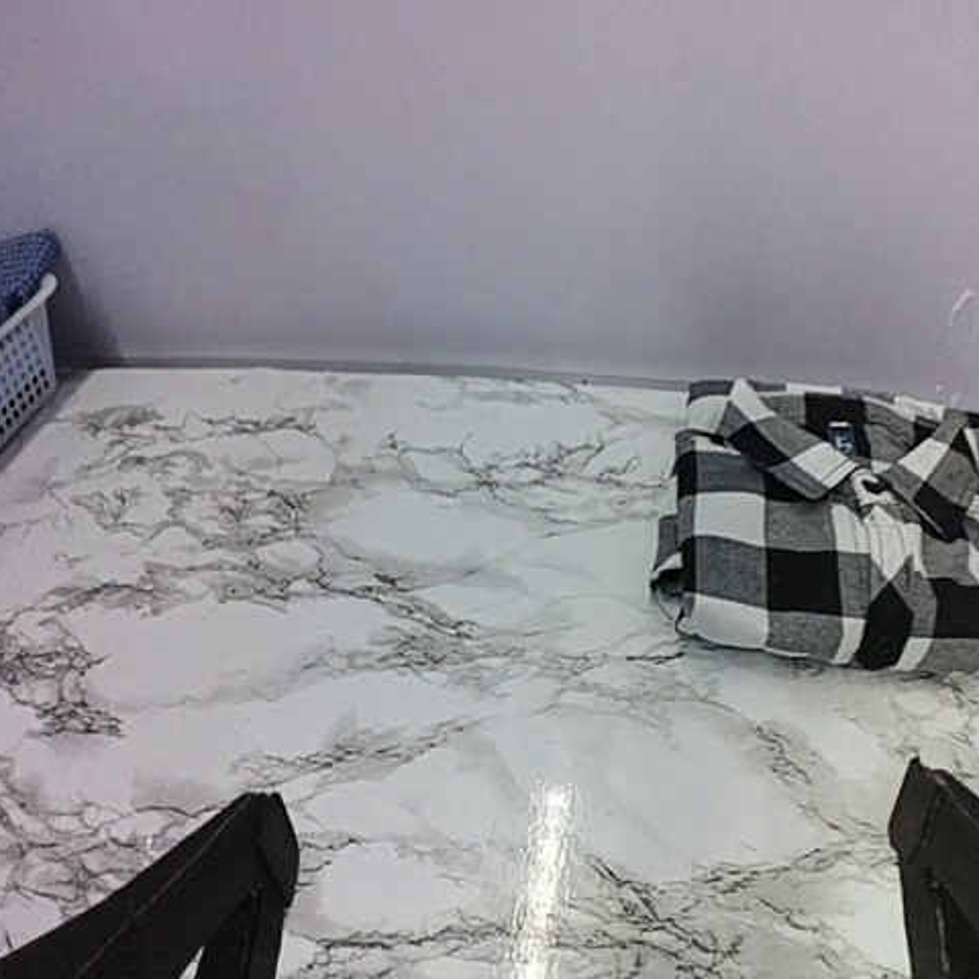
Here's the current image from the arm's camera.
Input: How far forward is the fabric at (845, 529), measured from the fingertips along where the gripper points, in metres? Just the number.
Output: 0.239
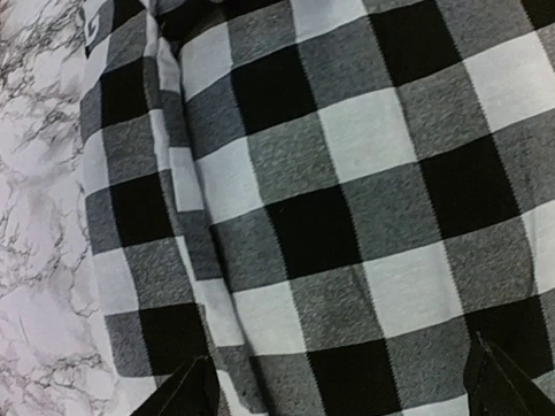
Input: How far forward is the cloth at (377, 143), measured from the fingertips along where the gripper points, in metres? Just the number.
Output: 0.116
